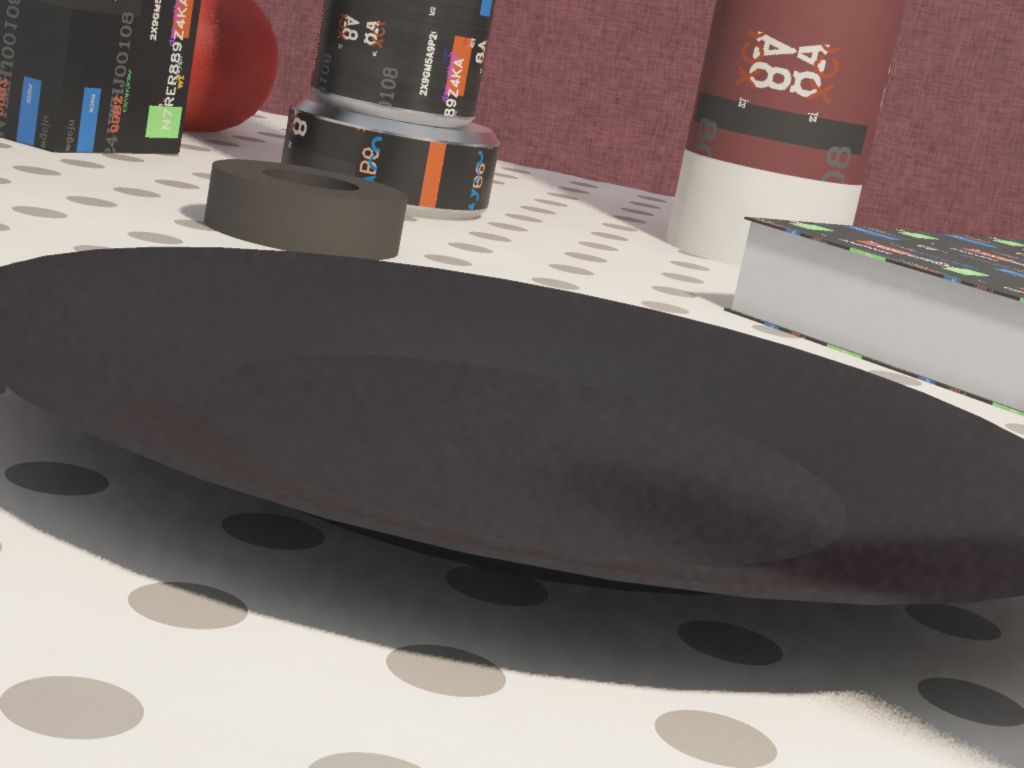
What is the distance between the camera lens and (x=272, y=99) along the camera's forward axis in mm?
3297

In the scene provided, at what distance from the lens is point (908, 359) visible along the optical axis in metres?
0.510

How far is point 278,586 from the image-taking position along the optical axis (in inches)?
9.56

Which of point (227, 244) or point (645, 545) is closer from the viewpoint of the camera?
point (645, 545)

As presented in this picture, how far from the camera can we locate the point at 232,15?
0.742 meters

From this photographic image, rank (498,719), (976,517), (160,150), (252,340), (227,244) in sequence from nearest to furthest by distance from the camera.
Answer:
1. (498,719)
2. (976,517)
3. (252,340)
4. (227,244)
5. (160,150)

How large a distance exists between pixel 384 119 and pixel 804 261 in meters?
0.179

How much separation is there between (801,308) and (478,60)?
179 mm

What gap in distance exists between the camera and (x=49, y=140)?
0.624 m

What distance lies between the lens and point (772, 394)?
390mm

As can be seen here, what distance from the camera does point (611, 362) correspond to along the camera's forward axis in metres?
0.402

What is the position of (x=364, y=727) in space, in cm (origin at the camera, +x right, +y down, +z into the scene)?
(-1.8, 4.2, 20.3)

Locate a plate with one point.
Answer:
[521, 425]

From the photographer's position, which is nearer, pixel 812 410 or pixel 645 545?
pixel 645 545

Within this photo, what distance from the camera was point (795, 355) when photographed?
16.19 inches

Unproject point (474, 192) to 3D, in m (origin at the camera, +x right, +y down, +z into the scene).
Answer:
(-0.015, -0.075, 0.651)

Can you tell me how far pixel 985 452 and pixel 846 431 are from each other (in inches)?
1.23

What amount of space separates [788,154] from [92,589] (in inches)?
19.08
